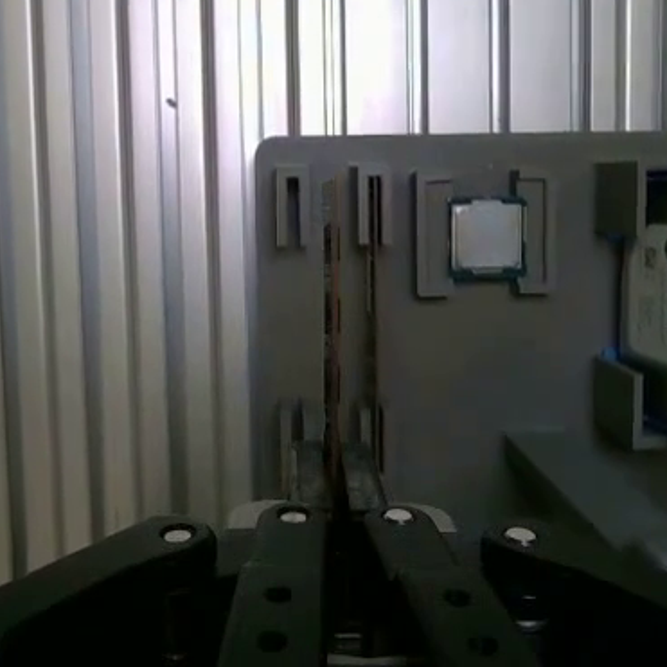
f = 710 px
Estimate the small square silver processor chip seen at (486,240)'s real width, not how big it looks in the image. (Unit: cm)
Around 3.4 centimetres, I'd say.
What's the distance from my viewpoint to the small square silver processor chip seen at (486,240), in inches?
Estimated at 12.7 inches.
